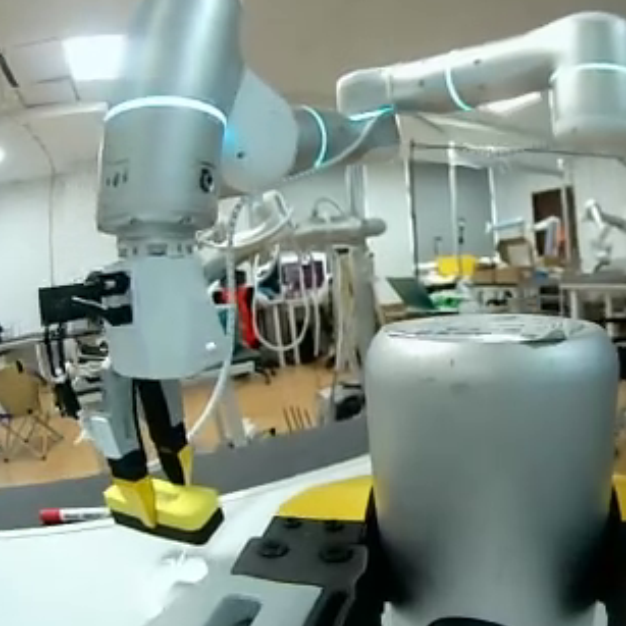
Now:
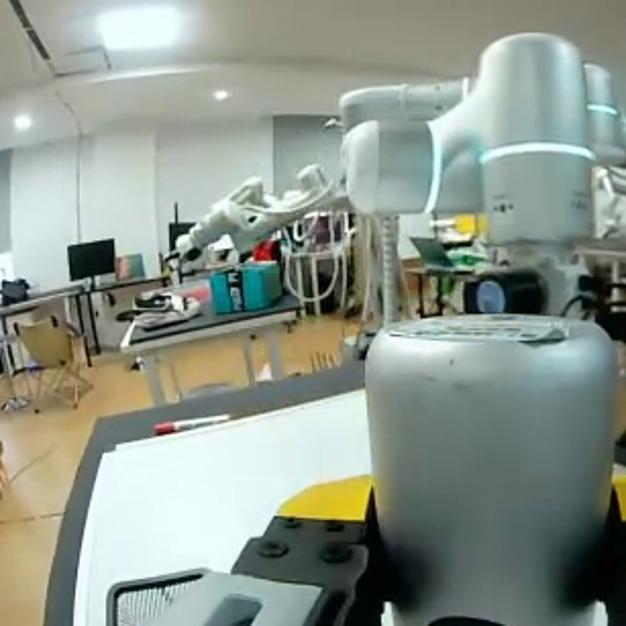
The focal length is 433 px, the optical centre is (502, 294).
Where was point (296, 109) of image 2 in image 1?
hidden
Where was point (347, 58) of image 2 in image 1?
[320, 91]
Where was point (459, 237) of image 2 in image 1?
[442, 279]
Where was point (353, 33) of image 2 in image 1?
[325, 63]
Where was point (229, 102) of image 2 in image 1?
hidden
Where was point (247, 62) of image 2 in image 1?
hidden
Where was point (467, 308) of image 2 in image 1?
hidden
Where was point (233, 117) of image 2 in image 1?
hidden
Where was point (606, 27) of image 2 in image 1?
hidden
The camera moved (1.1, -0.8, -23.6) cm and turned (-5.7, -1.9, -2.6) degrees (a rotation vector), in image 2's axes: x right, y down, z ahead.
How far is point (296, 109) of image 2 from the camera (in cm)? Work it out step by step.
Same point in image 1: hidden, so can't triangulate
Depth by eye ≈ 438.1 cm
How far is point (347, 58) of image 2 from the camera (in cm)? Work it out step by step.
Same point in image 1: (320, 91)
Lens distortion: too large to triangulate
Depth by eye ≈ 338.3 cm
